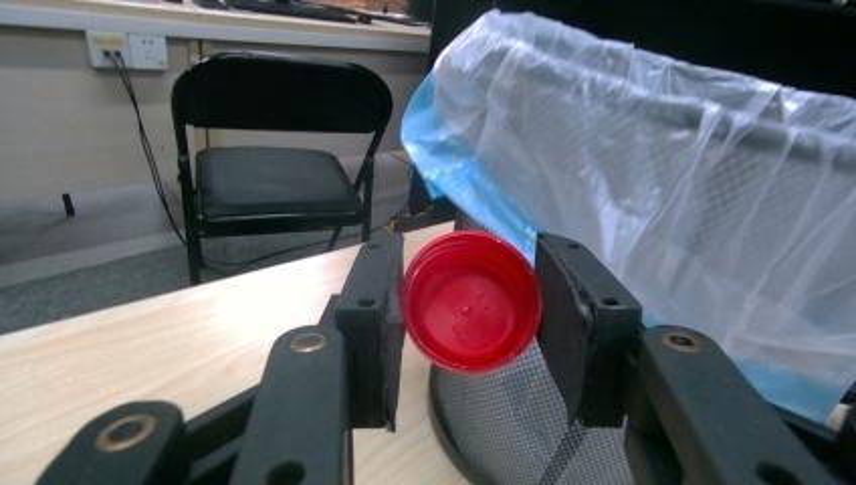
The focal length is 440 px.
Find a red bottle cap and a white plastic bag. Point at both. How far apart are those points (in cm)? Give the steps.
Red bottle cap: at (471, 281), depth: about 10.5 cm
White plastic bag: at (665, 158), depth: about 14.0 cm
Difference in the image plane: about 7.5 cm
Depth difference = 14.0 - 10.5 = 3.5 cm
Straight-line distance = sqrt(difference in the image plane^2 + depth difference^2) = sqrt(7.5^2 + 3.5^2) = 8.3 cm
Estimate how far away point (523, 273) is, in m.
0.10
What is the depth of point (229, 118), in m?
0.87
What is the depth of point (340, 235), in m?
1.58
